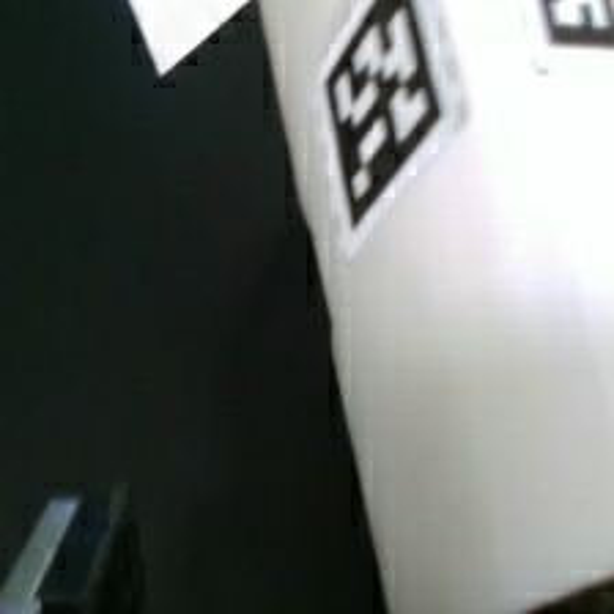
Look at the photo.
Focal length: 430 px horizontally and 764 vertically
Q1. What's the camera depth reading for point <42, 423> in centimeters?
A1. 14.3 cm, roughly.

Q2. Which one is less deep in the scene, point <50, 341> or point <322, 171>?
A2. The closer one is point <322, 171>.

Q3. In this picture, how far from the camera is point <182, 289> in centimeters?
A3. It's roughly 15.2 cm from the lens.

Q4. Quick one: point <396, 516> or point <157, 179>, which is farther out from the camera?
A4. point <157, 179>

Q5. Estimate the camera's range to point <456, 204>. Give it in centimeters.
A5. 6.2 cm from the camera.

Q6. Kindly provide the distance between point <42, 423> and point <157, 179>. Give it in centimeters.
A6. Roughly 6.4 cm.

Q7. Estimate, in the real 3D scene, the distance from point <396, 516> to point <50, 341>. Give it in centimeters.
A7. It comes to 13.6 cm.

